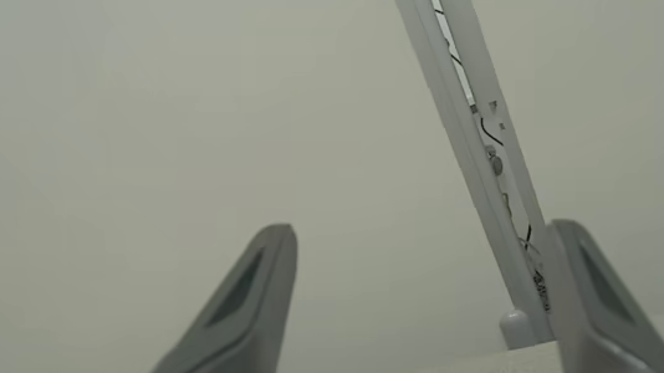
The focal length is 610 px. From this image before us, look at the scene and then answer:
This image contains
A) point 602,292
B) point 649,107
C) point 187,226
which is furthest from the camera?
point 187,226

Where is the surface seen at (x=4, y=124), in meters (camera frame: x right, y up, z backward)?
(-0.401, 0.076, -0.811)

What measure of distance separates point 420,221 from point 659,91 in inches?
11.71

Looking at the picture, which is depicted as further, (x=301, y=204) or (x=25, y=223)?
(x=25, y=223)

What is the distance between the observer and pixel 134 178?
788 millimetres

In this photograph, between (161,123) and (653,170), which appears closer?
(653,170)

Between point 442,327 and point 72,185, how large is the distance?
49.4 cm

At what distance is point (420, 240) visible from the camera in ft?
2.358

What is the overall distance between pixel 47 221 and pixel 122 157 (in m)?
0.148

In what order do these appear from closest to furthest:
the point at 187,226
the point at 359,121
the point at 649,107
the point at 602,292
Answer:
the point at 602,292
the point at 649,107
the point at 359,121
the point at 187,226

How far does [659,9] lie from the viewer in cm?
57.5

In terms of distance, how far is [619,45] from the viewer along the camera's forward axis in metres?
0.598

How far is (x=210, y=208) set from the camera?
0.776 metres

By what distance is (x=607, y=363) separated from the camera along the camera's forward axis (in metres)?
0.074

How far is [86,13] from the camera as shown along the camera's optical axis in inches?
29.04

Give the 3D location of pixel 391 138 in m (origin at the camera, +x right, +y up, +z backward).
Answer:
(0.067, 0.054, -0.691)

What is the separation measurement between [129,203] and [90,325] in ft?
0.647

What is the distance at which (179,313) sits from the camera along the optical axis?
831 mm

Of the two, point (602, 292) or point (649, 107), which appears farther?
point (649, 107)

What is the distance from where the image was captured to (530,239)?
0.683 metres

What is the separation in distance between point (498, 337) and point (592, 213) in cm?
19.4

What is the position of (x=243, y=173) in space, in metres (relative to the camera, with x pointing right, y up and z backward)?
(-0.104, 0.016, -0.750)

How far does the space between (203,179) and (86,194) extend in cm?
16.0
